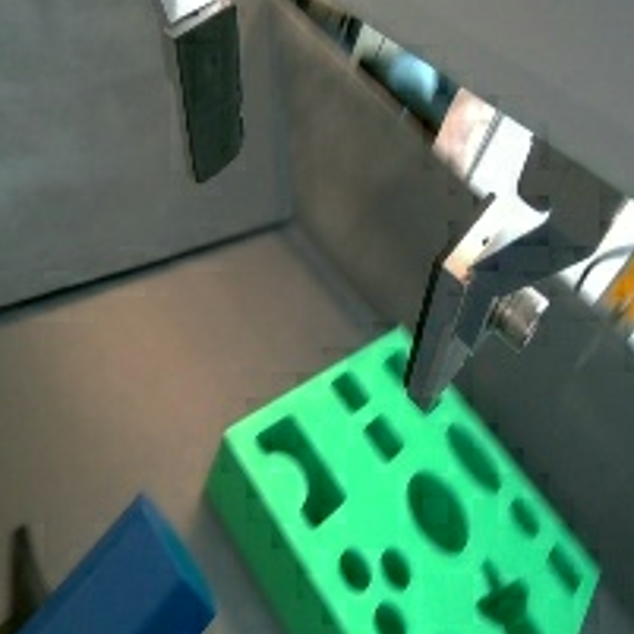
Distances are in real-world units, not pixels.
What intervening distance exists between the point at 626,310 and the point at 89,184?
51.6 cm

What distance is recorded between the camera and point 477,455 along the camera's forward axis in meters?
0.441

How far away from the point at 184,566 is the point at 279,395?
10.13 inches

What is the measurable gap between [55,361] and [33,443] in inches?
2.28

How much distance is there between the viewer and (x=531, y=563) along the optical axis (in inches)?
15.03

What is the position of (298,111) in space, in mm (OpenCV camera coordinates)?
(-24, -187, 608)

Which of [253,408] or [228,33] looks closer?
[228,33]

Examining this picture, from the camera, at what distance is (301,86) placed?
1.979 feet

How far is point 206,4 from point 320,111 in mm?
466

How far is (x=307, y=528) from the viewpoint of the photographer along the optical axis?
30.9 centimetres

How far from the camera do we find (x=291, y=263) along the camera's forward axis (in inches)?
22.32

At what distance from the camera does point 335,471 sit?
347 millimetres

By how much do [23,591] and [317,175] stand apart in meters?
0.469

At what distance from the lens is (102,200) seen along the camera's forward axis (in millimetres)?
419

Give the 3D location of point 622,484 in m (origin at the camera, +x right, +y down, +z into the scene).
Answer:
(0.284, 0.117, 0.467)

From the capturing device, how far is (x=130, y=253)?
43.8cm

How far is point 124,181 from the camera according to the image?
0.437 metres

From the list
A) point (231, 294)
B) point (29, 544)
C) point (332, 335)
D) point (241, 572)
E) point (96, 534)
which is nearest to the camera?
point (29, 544)

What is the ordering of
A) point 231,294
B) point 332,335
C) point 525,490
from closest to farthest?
point 525,490 < point 231,294 < point 332,335

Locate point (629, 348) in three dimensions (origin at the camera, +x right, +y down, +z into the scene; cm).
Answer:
(28.2, 2.2, 45.9)

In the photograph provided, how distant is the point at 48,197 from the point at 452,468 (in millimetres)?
366

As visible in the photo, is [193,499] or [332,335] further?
[332,335]

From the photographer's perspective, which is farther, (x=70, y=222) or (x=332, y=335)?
(x=332, y=335)
